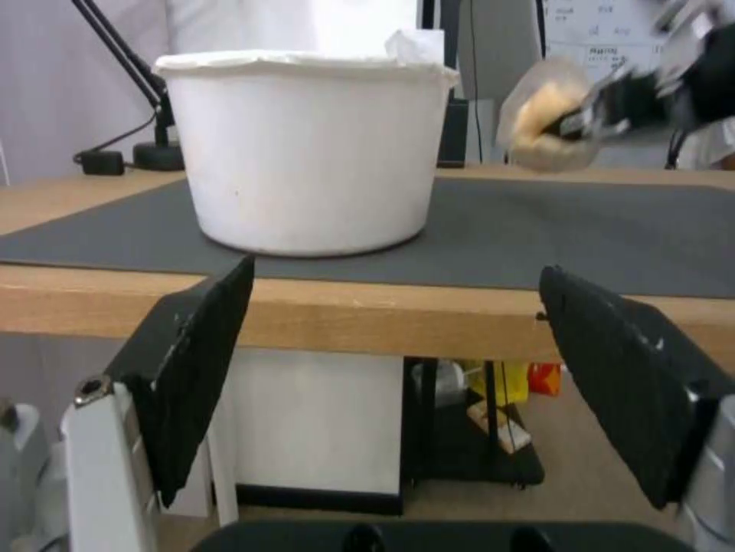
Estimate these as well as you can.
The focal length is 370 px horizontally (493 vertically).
The range from the camera to the spot at (x=393, y=395) is 103.7 centimetres.
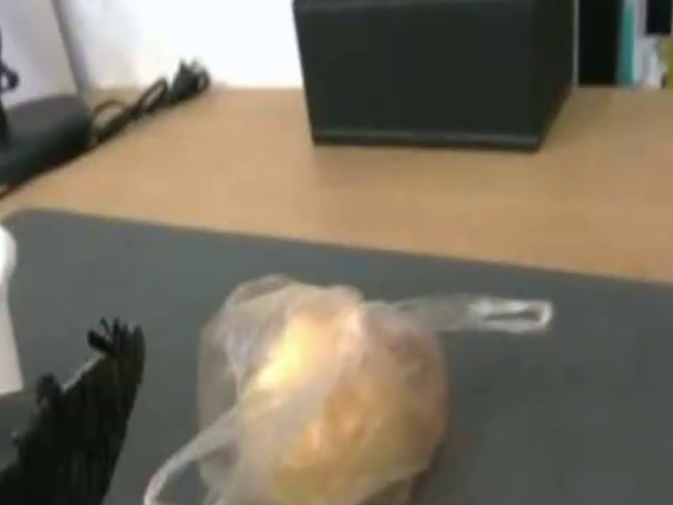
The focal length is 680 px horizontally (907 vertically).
The range from the camera to the spot at (x=253, y=113) is 71.2 centimetres.
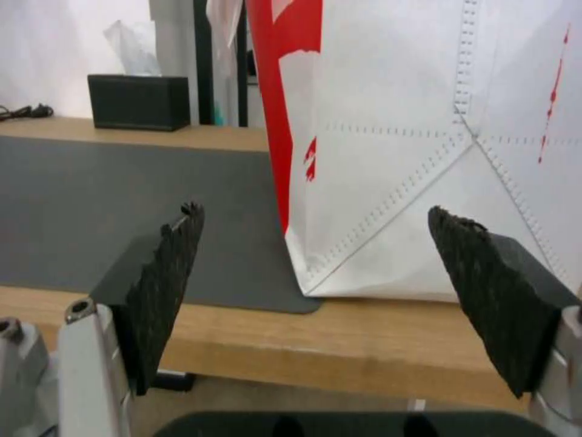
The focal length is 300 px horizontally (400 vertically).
The range from the camera to the spot at (x=470, y=58) is 17.6 centimetres.
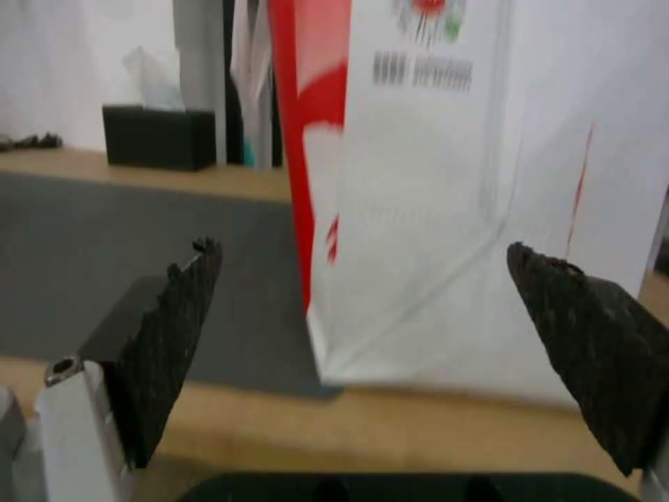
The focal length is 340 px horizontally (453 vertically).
The range from the camera to the spot at (x=150, y=309) is 8.6 centimetres.
